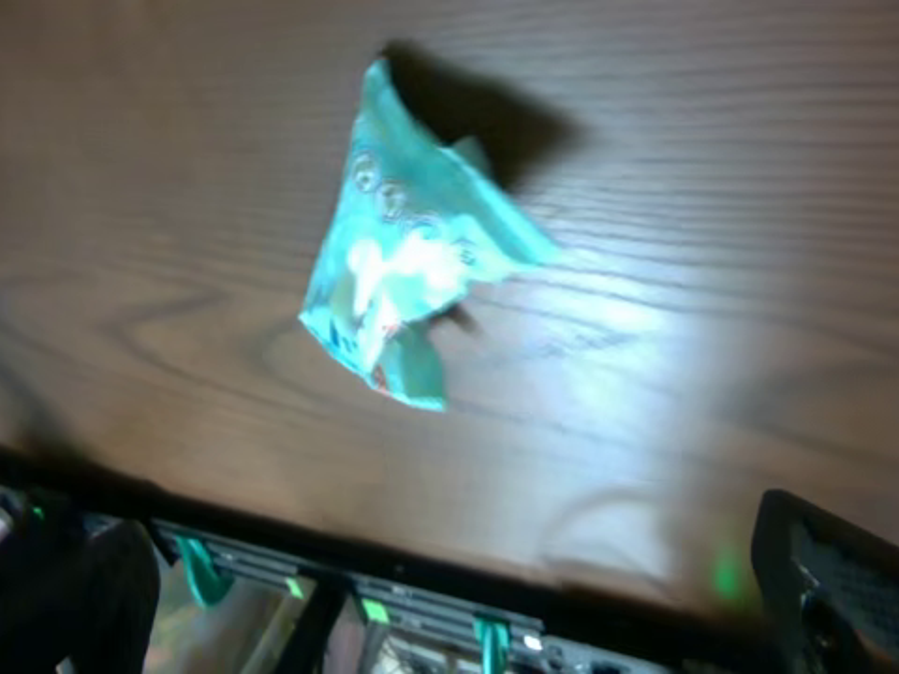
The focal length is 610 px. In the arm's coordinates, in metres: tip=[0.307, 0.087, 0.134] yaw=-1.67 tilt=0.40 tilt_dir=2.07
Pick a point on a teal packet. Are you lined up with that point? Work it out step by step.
Teal packet: pixel (431, 234)
Where the gripper would land: (582, 188)
Offset right in the image ≈ -0.040 m
Offset up in the image ≈ -0.004 m
Image right, in the arm's axes = (cos(yaw), sin(yaw)) = (cos(-1.67), sin(-1.67)) = (-0.099, -0.995)
Image up, in the arm's axes = (-sin(yaw), cos(yaw)) = (0.995, -0.099)
Move = offset right * image right + offset up * image up = -0.040 * (-0.099, -0.995) + (-0.004) * (0.995, -0.099) = (0.000, 0.040) m
New position = tip + move = (0.307, 0.087) + (0.000, 0.040) = (0.307, 0.127) m
Length of the move = sqrt(0.000^2 + 0.040^2) = 0.040 m
Lined up (within 0.02 m)? 0.040 >= 0.02, so no
